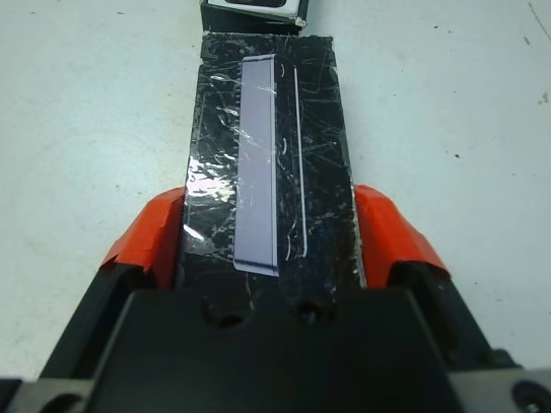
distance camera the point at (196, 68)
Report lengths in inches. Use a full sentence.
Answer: In this image, the depth of the point at (196, 68) is roughly 6.1 inches.
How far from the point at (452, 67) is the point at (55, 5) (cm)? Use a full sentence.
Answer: In the real scene, the point at (55, 5) and the point at (452, 67) are separated by 21.9 centimetres, point to point.
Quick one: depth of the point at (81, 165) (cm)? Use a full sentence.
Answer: The distance between the lens and the point at (81, 165) is 12.5 centimetres.
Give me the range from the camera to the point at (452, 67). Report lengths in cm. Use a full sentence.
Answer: The range from the camera to the point at (452, 67) is 17.4 centimetres.
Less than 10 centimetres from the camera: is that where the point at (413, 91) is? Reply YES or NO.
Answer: NO
